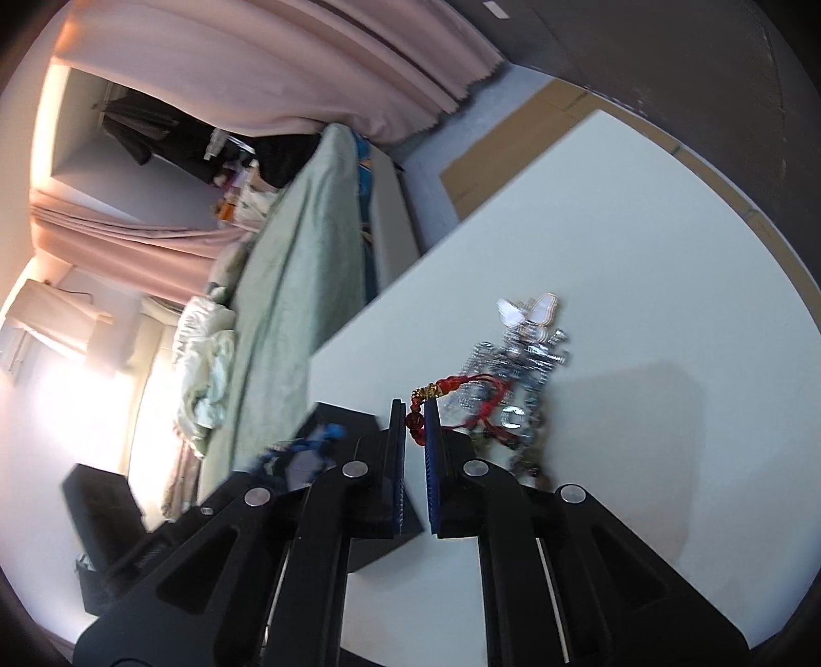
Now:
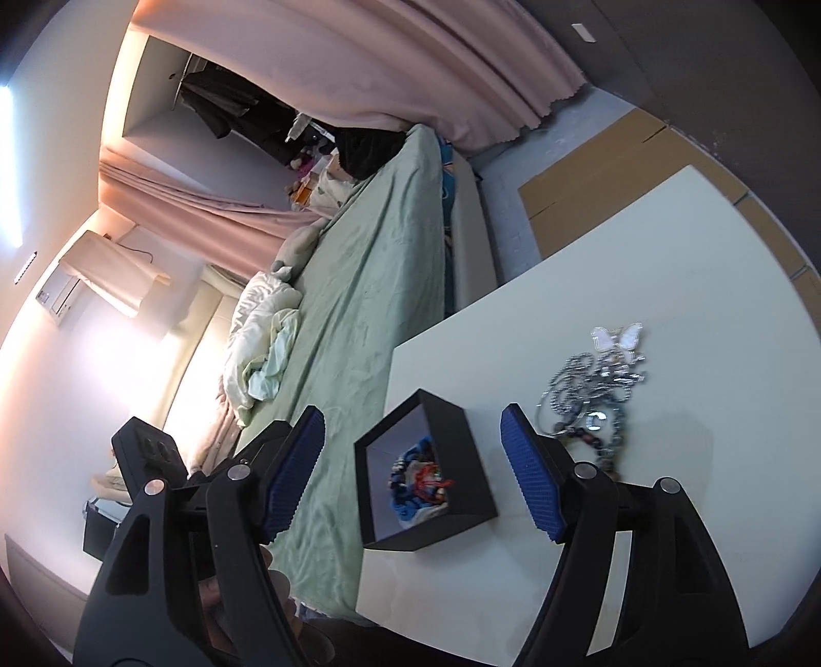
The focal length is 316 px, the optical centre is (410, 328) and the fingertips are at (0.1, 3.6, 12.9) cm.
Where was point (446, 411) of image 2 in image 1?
[352, 422]
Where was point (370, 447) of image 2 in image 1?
[288, 468]
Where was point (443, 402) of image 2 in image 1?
[347, 412]
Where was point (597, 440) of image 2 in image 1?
[514, 439]
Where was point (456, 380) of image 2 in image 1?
[366, 385]
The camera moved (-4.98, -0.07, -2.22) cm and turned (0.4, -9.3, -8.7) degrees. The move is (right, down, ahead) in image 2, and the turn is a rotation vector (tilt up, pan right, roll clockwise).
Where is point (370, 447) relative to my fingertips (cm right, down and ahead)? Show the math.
Match in image 1: (288, 468)
Lens distortion: too large to triangulate
Estimated depth ≈ 30.7 cm
Right of the camera ≈ -4.2 cm
Down from the camera ≈ 12.2 cm
Offset = (right, down, depth) - fingertips = (-4.2, 12.2, 30.7) - (0.1, 3.6, 12.9) = (-4.3, 8.6, 17.8) cm
Between the fingers? no
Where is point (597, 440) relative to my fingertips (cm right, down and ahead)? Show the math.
Match in image 1: (514, 439)
Lens distortion: too large to triangulate
Estimated depth ≈ 17.6 cm
Right of the camera ≈ 12.6 cm
Down from the camera ≈ 7.5 cm
Offset = (right, down, depth) - fingertips = (12.6, 7.5, 17.6) - (0.1, 3.6, 12.9) = (12.5, 3.9, 4.7) cm
Between the fingers? no
